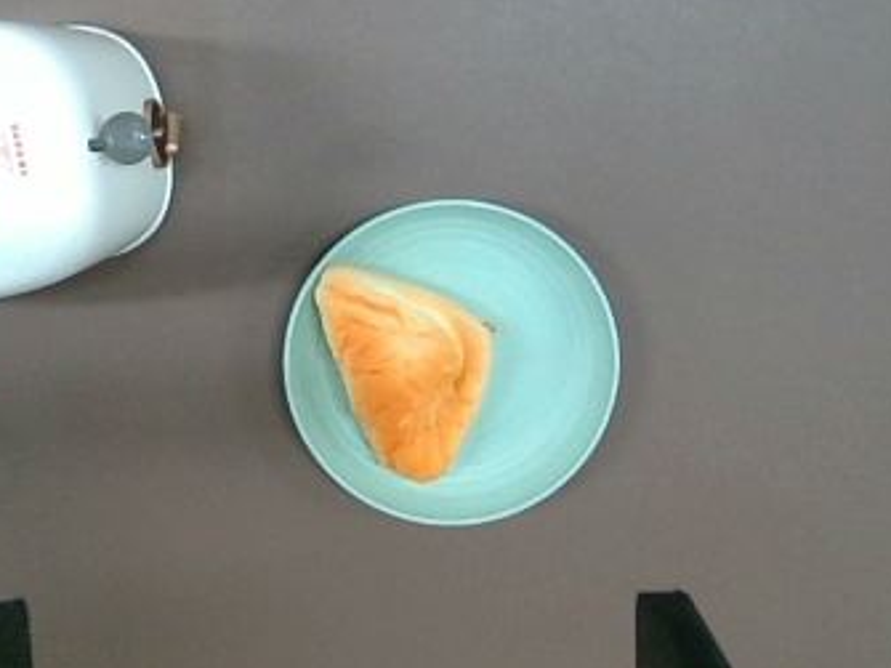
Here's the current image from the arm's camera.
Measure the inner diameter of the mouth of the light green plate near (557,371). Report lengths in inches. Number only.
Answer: 7.2
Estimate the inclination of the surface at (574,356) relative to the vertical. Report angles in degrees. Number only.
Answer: 83
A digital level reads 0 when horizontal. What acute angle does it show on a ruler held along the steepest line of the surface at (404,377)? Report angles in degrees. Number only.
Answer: 9
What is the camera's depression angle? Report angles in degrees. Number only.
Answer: 76
